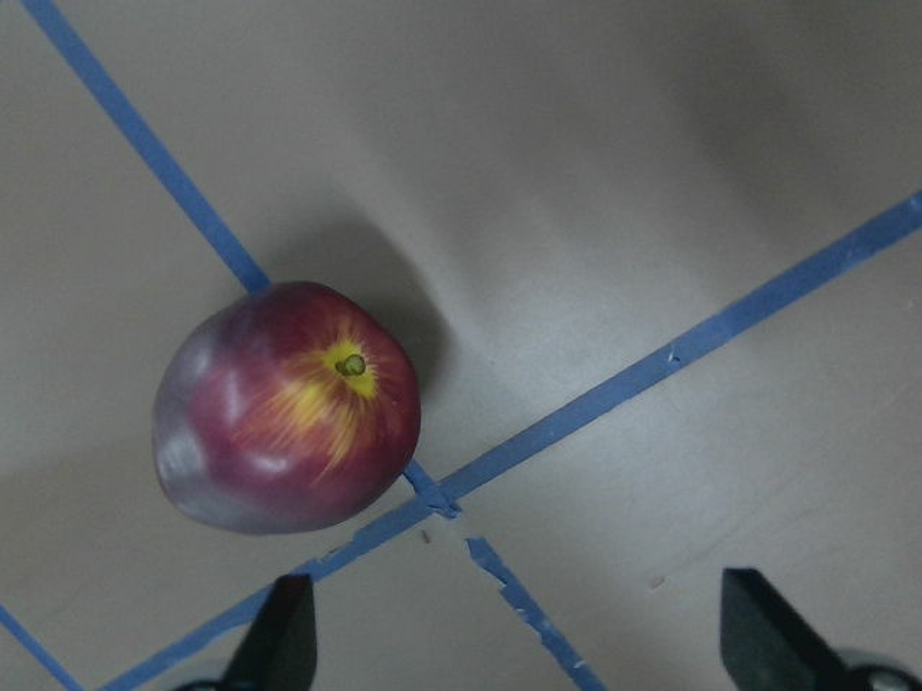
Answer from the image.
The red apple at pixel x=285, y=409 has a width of 8.0 cm.
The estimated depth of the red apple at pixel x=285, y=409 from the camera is 17.7 cm.
